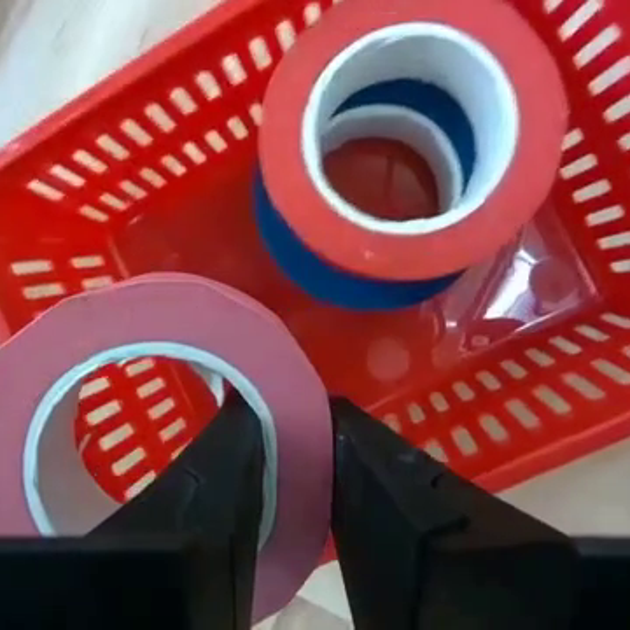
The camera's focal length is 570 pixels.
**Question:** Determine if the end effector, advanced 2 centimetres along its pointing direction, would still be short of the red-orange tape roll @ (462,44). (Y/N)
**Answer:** Y

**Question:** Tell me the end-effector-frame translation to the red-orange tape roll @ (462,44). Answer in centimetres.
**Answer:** Right by 3.6 centimetres, up by 6.9 centimetres, forward by 3.3 centimetres

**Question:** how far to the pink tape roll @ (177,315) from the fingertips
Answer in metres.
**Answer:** 0.033 metres

